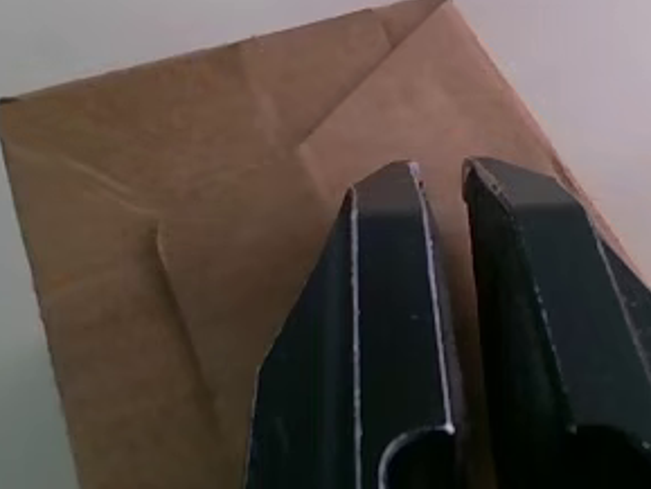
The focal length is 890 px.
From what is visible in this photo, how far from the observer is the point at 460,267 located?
0.10 m

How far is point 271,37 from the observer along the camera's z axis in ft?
0.40

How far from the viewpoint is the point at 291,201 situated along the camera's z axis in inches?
4.24

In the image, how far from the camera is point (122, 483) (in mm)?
92

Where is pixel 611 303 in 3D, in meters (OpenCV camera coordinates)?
(0.022, 0.004, 0.068)

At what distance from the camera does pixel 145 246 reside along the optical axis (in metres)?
0.10

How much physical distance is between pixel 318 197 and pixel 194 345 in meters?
0.02

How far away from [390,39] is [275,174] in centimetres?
2.7

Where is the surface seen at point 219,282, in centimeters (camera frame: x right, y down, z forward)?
(-1.2, 0.4, 10.2)

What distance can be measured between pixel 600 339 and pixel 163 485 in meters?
0.05

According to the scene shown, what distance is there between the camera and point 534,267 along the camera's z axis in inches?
2.79

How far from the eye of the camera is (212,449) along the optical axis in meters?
0.09

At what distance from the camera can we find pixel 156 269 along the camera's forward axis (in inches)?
4.06

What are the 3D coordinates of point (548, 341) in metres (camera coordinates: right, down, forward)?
(0.016, 0.007, 0.065)

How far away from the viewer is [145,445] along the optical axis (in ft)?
0.31
